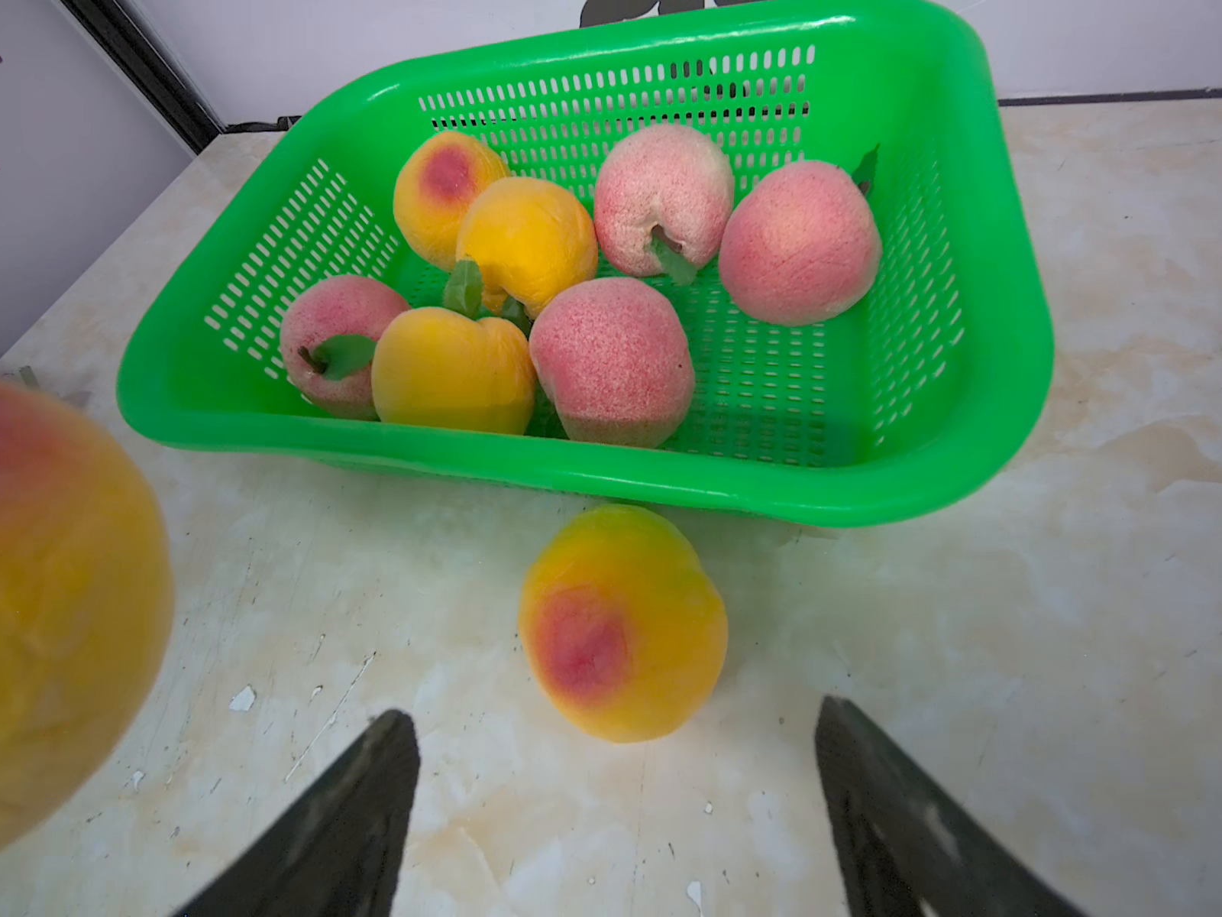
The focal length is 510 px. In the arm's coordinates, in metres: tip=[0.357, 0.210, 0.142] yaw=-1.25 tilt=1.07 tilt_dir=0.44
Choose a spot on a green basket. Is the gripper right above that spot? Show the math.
Green basket: pixel (1009, 319)
Spot straight below the gripper: (689, 780)
Gap right in the picture ≈ 0.116 m
Gap up in the picture ≈ 0.108 m
Picture right, in the arm's axes = (cos(yaw), sin(yaw)) = (cos(-1.25), sin(-1.25)) = (0.315, -0.949)
Picture up, in the arm's axes = (-sin(yaw), cos(yaw)) = (0.949, 0.315)
Move = gap right × picture right + gap up × picture up = 0.116 × (0.315, -0.949) + 0.108 × (0.949, 0.315) = (0.139, -0.076) m
Target = tip + move = (0.357, 0.210) + (0.139, -0.076) = (0.496, 0.134) m
Length of the move = √(0.139² + (-0.076)²) = 0.158 m
Lined up (within 0.02 m)? 0.158 ≥ 0.02, so no
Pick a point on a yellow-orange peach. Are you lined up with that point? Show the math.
Yellow-orange peach: pixel (622, 623)
Spot straight below the gripper: (689, 780)
Gap right in the picture ≈ -0.012 m
Gap up in the picture ≈ 0.037 m
Picture right, in the arm's axes = (cos(yaw), sin(yaw)) = (cos(-1.25), sin(-1.25)) = (0.315, -0.949)
Picture up, in the arm's axes = (-sin(yaw), cos(yaw)) = (0.949, 0.315)
Move = gap right × picture right + gap up × picture up = -0.012 × (0.315, -0.949) + 0.037 × (0.949, 0.315) = (0.031, 0.023) m
Target = tip + move = (0.357, 0.210) + (0.031, 0.023) = (0.388, 0.233) m
Length of the move = √(0.031² + 0.023²) = 0.039 m
Lined up (within 0.02 m)? 0.039 ≥ 0.02, so no
